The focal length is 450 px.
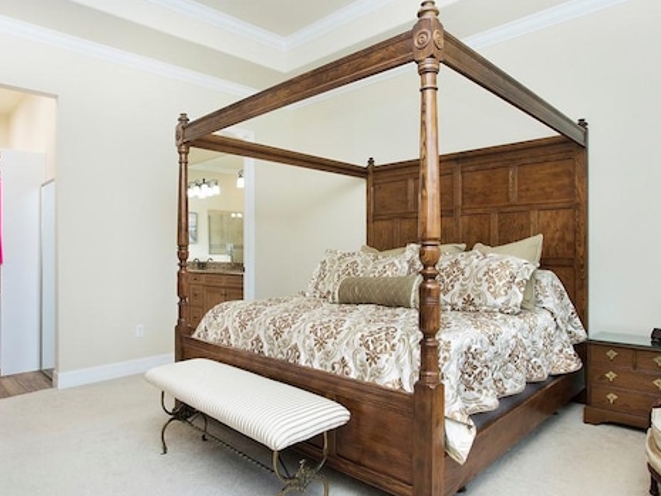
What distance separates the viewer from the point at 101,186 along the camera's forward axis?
388 centimetres

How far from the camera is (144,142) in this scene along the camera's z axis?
4159 millimetres

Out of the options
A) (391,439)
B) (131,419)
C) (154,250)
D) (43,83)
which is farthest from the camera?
(154,250)

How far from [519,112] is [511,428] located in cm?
249

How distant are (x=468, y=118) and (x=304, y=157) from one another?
1.44 meters

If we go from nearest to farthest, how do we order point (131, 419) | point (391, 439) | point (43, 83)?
point (391, 439) → point (131, 419) → point (43, 83)

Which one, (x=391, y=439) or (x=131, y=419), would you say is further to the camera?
(x=131, y=419)

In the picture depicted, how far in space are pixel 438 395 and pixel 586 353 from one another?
1.97m

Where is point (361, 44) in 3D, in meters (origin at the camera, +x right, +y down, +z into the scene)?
(0.27, -1.77, 3.98)

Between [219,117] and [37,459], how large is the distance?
2173 millimetres

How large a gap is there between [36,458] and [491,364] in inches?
96.4

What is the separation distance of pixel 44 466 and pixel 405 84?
4097 mm

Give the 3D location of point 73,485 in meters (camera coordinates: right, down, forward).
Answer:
(-1.24, 1.14, 2.09)

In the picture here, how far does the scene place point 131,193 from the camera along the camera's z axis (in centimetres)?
407

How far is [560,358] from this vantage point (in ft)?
9.71

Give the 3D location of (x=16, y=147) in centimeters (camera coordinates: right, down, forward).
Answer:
(-382, -123, 525)

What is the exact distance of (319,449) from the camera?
2.17 meters

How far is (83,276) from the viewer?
12.3ft

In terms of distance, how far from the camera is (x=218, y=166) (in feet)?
23.4

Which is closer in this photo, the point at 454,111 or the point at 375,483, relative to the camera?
the point at 375,483

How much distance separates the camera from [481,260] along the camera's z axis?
306 centimetres

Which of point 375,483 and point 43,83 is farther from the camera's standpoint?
point 43,83

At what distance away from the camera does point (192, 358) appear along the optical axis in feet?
9.71
